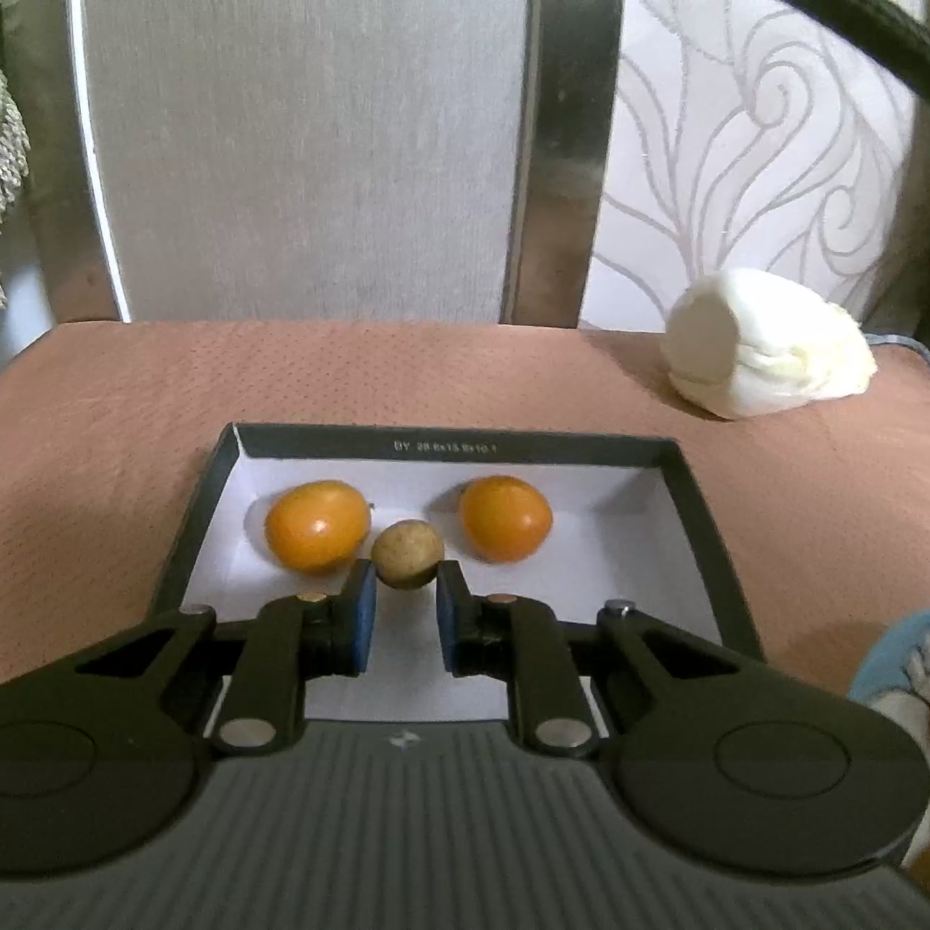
Side to side, the width of the small brown fruit near x=409, y=550 is about 0.8 inches.
The width of the orange near x=505, y=518 is 1.2 inches.
The photo places the chair seat near x=32, y=541 at a depth of 7.5 inches.
